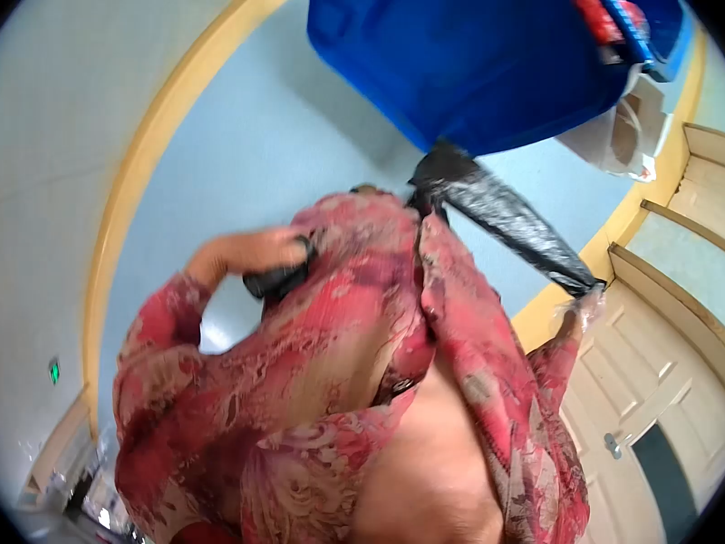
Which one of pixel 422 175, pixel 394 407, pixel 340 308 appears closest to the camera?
pixel 394 407

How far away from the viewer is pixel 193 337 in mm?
288

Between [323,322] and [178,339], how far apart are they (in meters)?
0.200

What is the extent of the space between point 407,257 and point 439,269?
36mm

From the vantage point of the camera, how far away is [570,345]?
0.367 metres

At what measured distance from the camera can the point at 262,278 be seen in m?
0.322

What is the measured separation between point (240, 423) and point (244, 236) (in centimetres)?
21.2

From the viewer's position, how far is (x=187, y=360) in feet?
0.675

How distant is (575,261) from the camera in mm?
418

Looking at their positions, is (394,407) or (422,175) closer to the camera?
(394,407)

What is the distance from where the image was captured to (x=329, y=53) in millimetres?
561

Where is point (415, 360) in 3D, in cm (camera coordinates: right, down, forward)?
(3.6, 6.0, 18.1)

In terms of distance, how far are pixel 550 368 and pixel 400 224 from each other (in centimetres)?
33.8

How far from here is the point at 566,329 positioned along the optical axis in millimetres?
398

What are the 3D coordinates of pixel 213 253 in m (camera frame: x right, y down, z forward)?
(-0.173, -0.021, 0.290)

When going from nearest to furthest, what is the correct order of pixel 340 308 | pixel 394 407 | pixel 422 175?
pixel 394 407, pixel 340 308, pixel 422 175

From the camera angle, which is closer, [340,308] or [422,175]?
[340,308]

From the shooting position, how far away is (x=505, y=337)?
24.9 cm

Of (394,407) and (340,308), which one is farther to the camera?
(340,308)

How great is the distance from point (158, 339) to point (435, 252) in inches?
13.50

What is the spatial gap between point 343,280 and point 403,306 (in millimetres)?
69

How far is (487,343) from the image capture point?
0.219 metres

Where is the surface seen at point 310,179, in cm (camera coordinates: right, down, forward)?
(-21.2, -37.9, 108.4)
